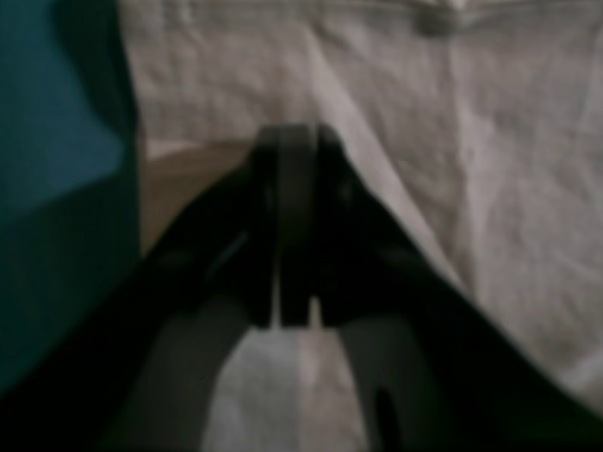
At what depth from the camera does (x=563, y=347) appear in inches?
5.46

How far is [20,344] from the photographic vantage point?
13.3 centimetres

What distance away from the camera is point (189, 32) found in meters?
0.10

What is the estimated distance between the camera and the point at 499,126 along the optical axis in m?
0.12

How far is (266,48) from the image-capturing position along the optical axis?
0.351 ft

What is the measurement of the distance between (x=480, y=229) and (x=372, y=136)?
40mm

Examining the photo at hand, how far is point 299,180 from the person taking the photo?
0.319ft

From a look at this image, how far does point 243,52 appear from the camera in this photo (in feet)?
0.35

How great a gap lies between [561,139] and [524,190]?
1.6cm

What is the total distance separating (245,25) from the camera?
0.345 feet

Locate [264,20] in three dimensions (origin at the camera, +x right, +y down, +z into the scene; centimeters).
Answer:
(-0.8, -4.8, 10.6)

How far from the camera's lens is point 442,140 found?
0.12 meters

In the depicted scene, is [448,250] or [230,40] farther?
[448,250]

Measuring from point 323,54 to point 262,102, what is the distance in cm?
1.9

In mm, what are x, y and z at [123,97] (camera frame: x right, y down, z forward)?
(-45, -33, 116)

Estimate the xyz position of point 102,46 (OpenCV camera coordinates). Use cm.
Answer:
(-4.9, -4.5, 11.3)

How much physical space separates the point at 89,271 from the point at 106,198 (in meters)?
0.02

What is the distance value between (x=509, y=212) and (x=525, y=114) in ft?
0.09

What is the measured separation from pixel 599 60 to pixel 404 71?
0.05 m

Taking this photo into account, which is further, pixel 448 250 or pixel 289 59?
pixel 448 250
